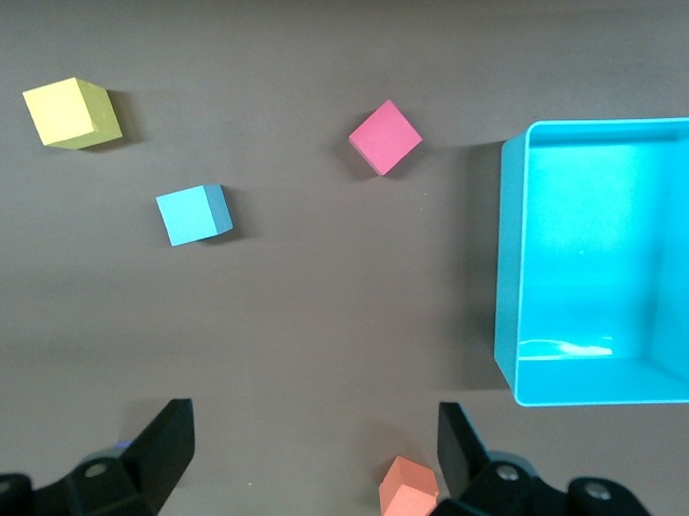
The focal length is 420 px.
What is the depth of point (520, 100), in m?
0.52
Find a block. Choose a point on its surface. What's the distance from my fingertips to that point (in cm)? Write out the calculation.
Where the fingertips would meet: at (319, 411), depth: about 16.4 cm
Block: at (70, 110), depth: about 46.0 cm
Forward = object depth - fingertip depth = 46.0 - 16.4 = 29.6 cm
Right of the fingertips: about -29.8 cm
Down from the fingertips: about -22.7 cm
Straight-line distance = sqrt(forward^2 + right^2 + down^2) = sqrt(29.6^2 + (-29.8)^2 + (-22.7)^2) = 47.7 cm
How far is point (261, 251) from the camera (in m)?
0.55
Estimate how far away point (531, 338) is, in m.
0.57
